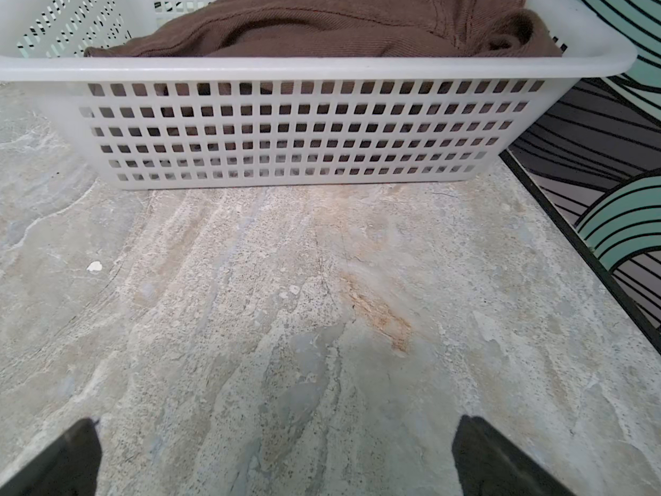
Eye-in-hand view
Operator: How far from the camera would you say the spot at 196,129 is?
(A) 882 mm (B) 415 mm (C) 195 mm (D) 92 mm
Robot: C
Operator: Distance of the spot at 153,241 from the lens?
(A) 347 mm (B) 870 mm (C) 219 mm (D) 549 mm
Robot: C
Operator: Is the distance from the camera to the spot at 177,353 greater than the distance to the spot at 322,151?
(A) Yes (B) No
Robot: B
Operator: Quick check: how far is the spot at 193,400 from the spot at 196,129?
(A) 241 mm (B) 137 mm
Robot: B
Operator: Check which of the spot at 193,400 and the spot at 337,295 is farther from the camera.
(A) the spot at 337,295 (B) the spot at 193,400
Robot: A
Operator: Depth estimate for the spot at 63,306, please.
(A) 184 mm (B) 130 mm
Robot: A
